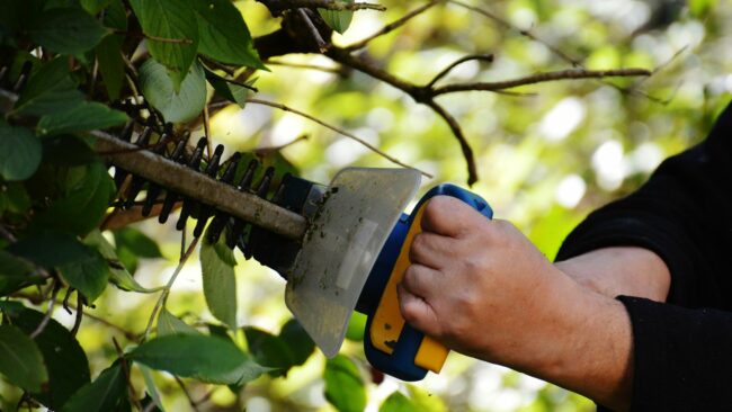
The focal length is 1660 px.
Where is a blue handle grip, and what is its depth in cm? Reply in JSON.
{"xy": [382, 278], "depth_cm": 149.9}
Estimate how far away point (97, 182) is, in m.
1.189
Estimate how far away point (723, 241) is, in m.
1.984
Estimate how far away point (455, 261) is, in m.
1.434
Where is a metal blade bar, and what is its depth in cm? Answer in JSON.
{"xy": [201, 187], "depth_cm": 139.1}
